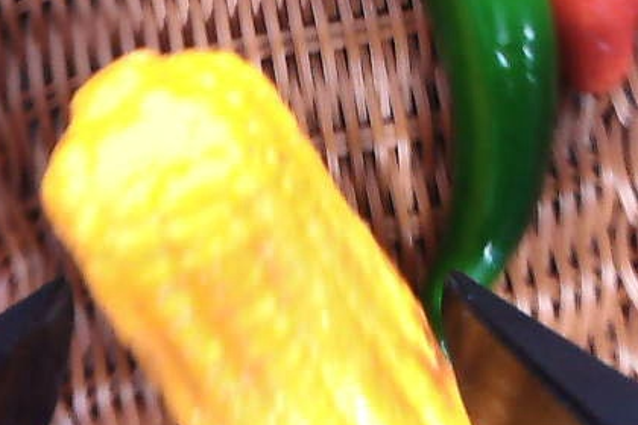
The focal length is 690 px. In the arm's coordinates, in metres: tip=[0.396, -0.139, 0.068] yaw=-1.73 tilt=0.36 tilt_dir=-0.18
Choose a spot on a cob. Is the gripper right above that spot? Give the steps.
Cob: at (249, 340)
Going straight down, the gripper lands at: (265, 294)
Gap right in the picture: about -0.002 m
Gap up in the picture: about -0.003 m
Picture right, in the arm's axes = (cos(yaw), sin(yaw)) = (cos(-1.73), sin(-1.73)) = (-0.159, -0.987)
Picture up, in the arm's axes = (-sin(yaw), cos(yaw)) = (0.987, -0.159)
Move = gap right * picture right + gap up * picture up = -0.002 * (-0.159, -0.987) + (-0.003) * (0.987, -0.159) = (-0.003, 0.002) m
Goal = tip + move = (0.396, -0.139) + (-0.003, 0.002) = (0.393, -0.137) m
Distance to move = sqrt((-0.003)^2 + 0.002^2) = 0.004 m
Lined up (within 0.02 m)? 0.004 < 0.02, so yes
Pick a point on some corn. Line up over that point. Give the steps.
Corn: at (257, 287)
Going straight down, the gripper lands at: (265, 294)
Gap right in the picture: about -0.002 m
Gap up in the picture: about 0.005 m
Picture right, in the arm's axes = (cos(yaw), sin(yaw)) = (cos(-1.73), sin(-1.73)) = (-0.159, -0.987)
Picture up, in the arm's axes = (-sin(yaw), cos(yaw)) = (0.987, -0.159)
Move = gap right * picture right + gap up * picture up = -0.002 * (-0.159, -0.987) + 0.005 * (0.987, -0.159) = (0.005, 0.001) m
Goal = tip + move = (0.396, -0.139) + (0.005, 0.001) = (0.401, -0.138) m
Distance to move = sqrt(0.005^2 + 0.001^2) = 0.005 m
Lined up before the move (within 0.02 m)? 0.005 < 0.02, so yes
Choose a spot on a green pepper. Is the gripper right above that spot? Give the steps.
Green pepper: at (462, 22)
Going straight down, the gripper lands at: (265, 294)
Gap right in the picture: about 0.039 m
Gap up in the picture: about 0.050 m
Picture right, in the arm's axes = (cos(yaw), sin(yaw)) = (cos(-1.73), sin(-1.73)) = (-0.159, -0.987)
Picture up, in the arm's axes = (-sin(yaw), cos(yaw)) = (0.987, -0.159)
Move = gap right * picture right + gap up * picture up = 0.039 * (-0.159, -0.987) + 0.050 * (0.987, -0.159) = (0.043, -0.046) m
Goal = tip + move = (0.396, -0.139) + (0.043, -0.046) = (0.439, -0.185) m
Distance to move = sqrt(0.043^2 + (-0.046)^2) = 0.063 m
Lined up (within 0.02 m)? 0.063 >= 0.02, so no
